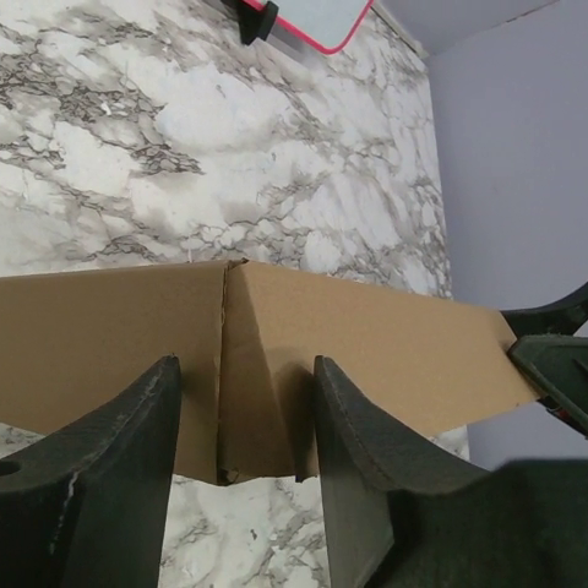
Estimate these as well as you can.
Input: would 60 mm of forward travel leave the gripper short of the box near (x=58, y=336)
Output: No
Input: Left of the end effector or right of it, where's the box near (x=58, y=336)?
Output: Left
